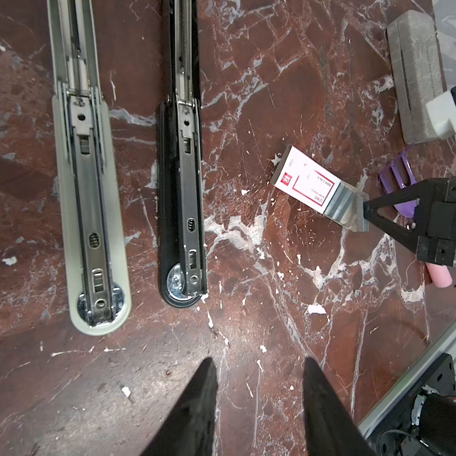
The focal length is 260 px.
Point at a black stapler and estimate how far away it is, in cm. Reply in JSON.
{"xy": [186, 177], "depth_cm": 18.9}
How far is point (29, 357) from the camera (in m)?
0.163
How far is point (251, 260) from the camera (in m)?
0.245
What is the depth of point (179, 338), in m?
0.210
